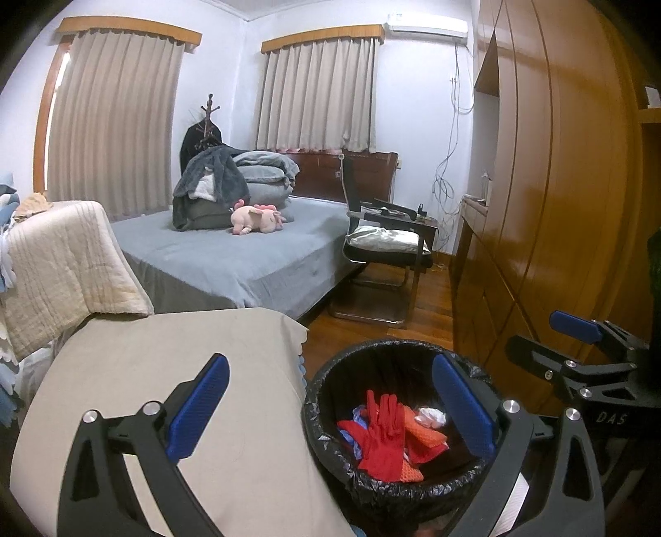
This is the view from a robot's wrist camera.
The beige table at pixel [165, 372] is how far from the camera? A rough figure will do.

37 cm

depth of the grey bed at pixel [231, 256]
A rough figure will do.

98 cm

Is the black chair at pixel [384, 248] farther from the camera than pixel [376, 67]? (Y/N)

N

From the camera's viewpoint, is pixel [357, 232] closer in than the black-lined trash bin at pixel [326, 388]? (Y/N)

N

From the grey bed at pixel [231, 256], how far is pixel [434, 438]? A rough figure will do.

94 cm

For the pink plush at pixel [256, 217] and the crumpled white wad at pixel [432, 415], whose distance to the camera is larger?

the pink plush

